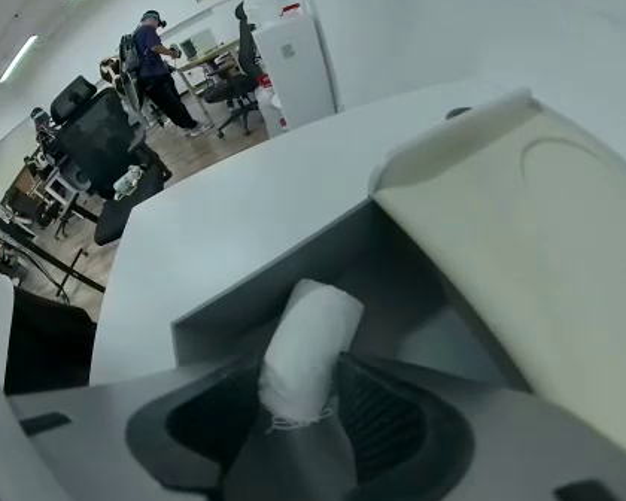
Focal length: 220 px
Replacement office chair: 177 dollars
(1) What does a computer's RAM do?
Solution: Temporarily holds data in use
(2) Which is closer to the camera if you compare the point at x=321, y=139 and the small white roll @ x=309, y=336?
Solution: small white roll @ x=309, y=336
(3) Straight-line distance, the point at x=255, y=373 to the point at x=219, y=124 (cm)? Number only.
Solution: 262.2
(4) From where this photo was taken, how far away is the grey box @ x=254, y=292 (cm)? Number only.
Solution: 10.5
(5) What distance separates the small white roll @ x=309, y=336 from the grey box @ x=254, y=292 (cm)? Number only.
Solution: 3.3
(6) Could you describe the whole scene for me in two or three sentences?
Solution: In the foreground, a gripper with dark, ridged pads is at a small white roll, above a white table with a grey open container and a pale, curved-edged object on it. Behind the table is a bright room with a wooden-looking floor, black office chairs and some desks. A person in dark clothes with a backpack stands near the back.
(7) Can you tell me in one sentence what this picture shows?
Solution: A gripper's dark jaws are around a small white roll at a white table, with an office-like room and a person in the background.
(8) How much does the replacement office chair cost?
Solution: It costs 177 dollars.
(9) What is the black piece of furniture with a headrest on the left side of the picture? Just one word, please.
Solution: Chair
